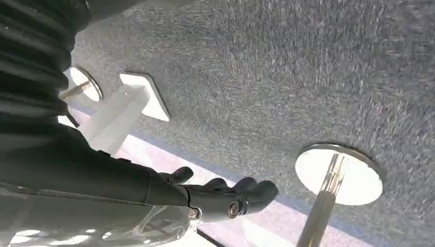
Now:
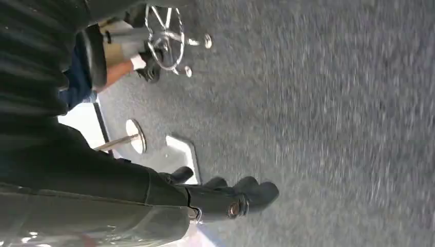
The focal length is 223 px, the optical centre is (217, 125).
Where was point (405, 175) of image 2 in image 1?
[339, 54]
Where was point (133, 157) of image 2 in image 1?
[90, 106]
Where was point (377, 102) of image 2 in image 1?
out of view
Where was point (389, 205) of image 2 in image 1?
[329, 84]
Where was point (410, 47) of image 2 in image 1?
out of view
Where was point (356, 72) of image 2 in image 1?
out of view
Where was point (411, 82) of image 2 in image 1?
out of view
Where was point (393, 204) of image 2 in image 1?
[332, 82]
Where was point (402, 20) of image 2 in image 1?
out of view
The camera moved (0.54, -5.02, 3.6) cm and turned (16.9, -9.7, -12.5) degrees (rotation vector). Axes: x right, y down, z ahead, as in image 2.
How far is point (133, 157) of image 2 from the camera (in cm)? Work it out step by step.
Same point in image 1: (90, 106)
Lens distortion: small
Without the rotation = (90, 106) rotated by (-16.9, 9.7, 12.5) degrees = (135, 150)
Parallax in y = 150 - 157 = -7 px, too small to triangulate
Depth ≈ 182.7 cm
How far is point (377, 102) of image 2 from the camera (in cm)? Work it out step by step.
Same point in image 1: out of view, so can't triangulate
Depth ≈ 47.8 cm
